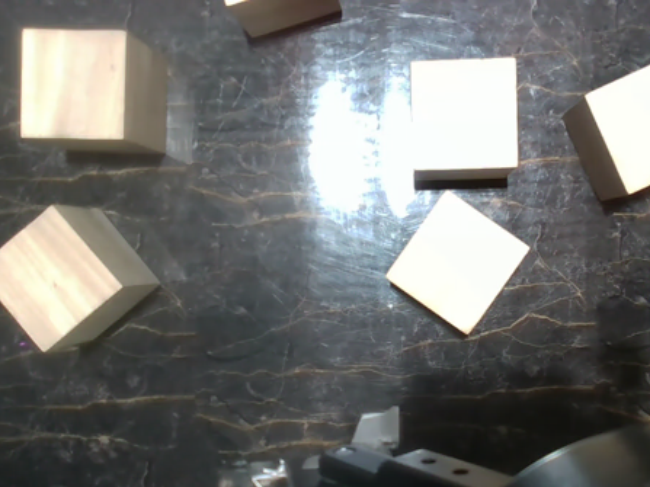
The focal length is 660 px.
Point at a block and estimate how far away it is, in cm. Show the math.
Location: (67, 276)
Opposite edges: (16, 319), (118, 234)
Apparent span = sqrt((118 - 16)**2 + (319 - 234)**2) = 133 px
Real span ~ 7.5 cm
Distance = focal length * real span / apparent span = 660 * 7.5 / 133 = 37.2 cm
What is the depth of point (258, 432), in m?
0.427
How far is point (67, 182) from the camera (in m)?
0.424
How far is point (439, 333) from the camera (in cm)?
42.6
